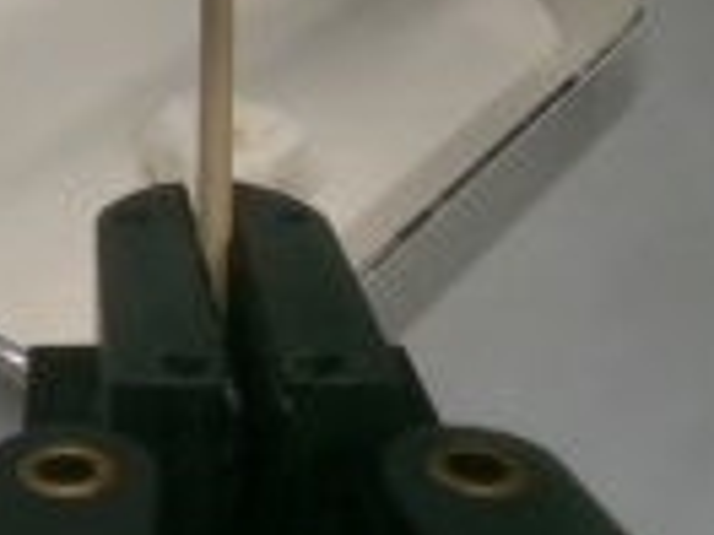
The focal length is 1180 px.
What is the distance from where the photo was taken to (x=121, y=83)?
194 millimetres

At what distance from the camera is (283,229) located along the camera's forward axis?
0.094 m

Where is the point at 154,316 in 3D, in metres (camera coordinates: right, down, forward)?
(-0.014, 0.003, 0.082)

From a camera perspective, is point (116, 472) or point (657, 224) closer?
point (116, 472)

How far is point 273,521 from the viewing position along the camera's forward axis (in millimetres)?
77

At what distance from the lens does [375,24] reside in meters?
0.221

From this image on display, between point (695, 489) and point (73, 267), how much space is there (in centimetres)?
9.1

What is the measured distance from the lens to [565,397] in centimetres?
18.0

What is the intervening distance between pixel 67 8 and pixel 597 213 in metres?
0.096

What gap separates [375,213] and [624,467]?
0.167 feet

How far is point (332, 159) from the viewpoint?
19.6 centimetres

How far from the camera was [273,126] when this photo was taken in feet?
0.598

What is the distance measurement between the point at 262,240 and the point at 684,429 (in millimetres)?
107

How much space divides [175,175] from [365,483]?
0.370 feet

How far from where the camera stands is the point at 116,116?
18.9cm

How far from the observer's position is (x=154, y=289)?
85 mm

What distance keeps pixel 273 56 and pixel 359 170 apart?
0.029m

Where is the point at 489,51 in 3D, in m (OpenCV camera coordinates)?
(0.023, -0.040, 0.224)

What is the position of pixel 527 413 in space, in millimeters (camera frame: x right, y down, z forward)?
(23, 20, 176)
